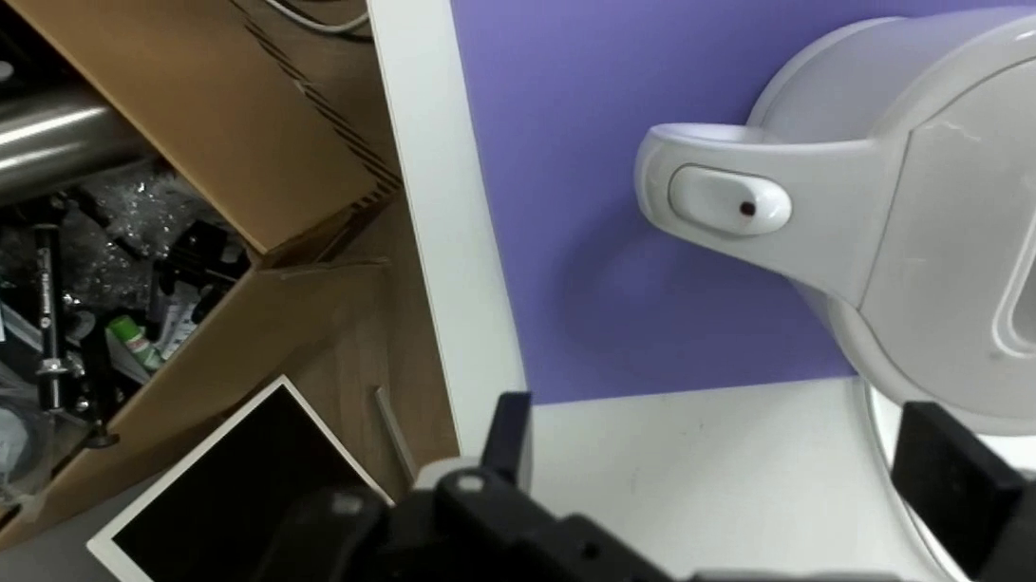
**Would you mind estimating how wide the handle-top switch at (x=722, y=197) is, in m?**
0.018m

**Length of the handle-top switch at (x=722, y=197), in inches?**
1.5in

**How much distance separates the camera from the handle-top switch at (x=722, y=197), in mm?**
203mm

